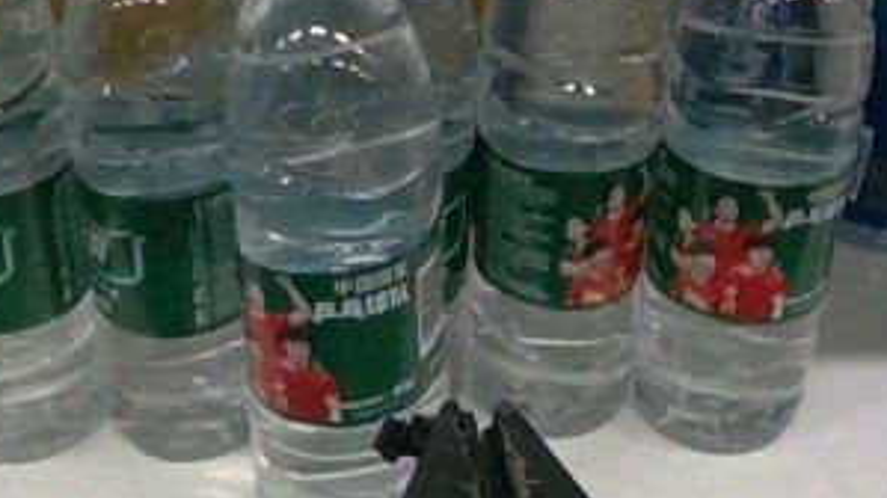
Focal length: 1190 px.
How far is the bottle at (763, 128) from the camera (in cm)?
36.4
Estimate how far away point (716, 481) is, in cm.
41.8
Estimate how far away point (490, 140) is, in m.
0.392
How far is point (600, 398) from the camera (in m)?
0.434
